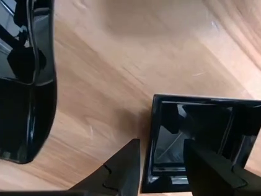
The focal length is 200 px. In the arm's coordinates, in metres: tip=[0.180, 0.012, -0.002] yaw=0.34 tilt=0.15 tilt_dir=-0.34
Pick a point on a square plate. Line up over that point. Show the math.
Square plate: pixel (216, 133)
Where the gripper would land: (159, 135)
Offset right in the picture: about 0.038 m
Offset up in the picture: about -0.002 m
Picture right, in the arm's axes = (cos(yaw), sin(yaw)) = (cos(0.34), sin(0.34)) = (0.943, 0.333)
Picture up, in the arm's axes = (-sin(yaw), cos(yaw)) = (-0.333, 0.943)
Move = offset right * picture right + offset up * picture up = 0.038 * (0.943, 0.333) + (-0.002) * (-0.333, 0.943) = (0.036, 0.011) m
Target = tip + move = (0.180, 0.012) + (0.036, 0.011) = (0.216, 0.023) m
Length of the move = sqrt(0.036^2 + 0.011^2) = 0.038 m
Already lined up (within 0.02 m)? 0.038 >= 0.02, so no
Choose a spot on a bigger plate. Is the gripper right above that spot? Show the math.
Bigger plate: pixel (0, 81)
Where the gripper would land: (159, 135)
Offset right in the picture: about -0.077 m
Offset up in the picture: about 0.037 m
Picture right, in the arm's axes = (cos(yaw), sin(yaw)) = (cos(0.34), sin(0.34)) = (0.943, 0.333)
Picture up, in the arm's axes = (-sin(yaw), cos(yaw)) = (-0.333, 0.943)
Move = offset right * picture right + offset up * picture up = -0.077 * (0.943, 0.333) + 0.037 * (-0.333, 0.943) = (-0.085, 0.009) m
Target = tip + move = (0.180, 0.012) + (-0.085, 0.009) = (0.095, 0.021) m
Length of the move = sqrt((-0.085)^2 + 0.009^2) = 0.085 m
Lined up (within 0.02 m)? 0.085 >= 0.02, so no
